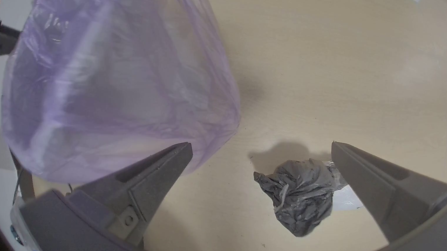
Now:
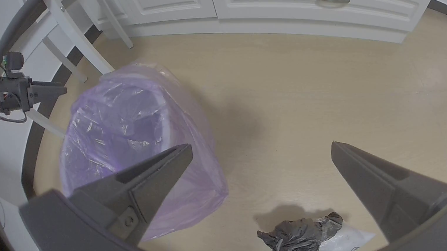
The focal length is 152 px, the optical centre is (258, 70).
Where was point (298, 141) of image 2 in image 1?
[308, 67]
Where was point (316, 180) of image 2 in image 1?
[325, 116]
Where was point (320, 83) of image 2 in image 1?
[335, 11]
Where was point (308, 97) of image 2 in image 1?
[322, 23]
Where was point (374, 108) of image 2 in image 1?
[389, 51]
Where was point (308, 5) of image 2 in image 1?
out of view
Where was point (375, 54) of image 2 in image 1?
[393, 2]
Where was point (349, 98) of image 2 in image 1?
[365, 34]
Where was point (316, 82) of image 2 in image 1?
[331, 9]
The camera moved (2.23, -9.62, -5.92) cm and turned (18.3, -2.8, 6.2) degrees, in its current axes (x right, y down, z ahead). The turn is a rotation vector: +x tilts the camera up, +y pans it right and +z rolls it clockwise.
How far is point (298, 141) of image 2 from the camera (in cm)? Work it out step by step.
In image 1: (308, 67)
Lens distortion: too large to triangulate
Depth ~ 34.7 cm
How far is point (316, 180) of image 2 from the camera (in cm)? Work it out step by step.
In image 1: (325, 116)
Lens distortion: too large to triangulate
Depth ~ 28.6 cm
